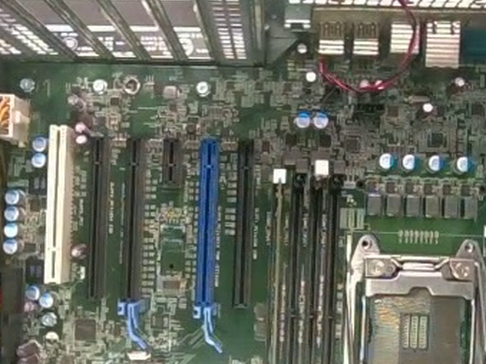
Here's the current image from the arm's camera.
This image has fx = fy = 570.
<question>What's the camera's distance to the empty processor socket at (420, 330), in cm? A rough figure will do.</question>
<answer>30</answer>
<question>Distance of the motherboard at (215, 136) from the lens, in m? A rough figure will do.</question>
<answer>0.32</answer>
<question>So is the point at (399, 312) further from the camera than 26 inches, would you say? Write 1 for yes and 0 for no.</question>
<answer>0</answer>
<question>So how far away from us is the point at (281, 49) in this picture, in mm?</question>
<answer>321</answer>
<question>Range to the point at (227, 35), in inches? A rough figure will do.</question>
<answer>11</answer>
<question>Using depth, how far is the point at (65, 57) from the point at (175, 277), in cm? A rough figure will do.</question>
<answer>14</answer>
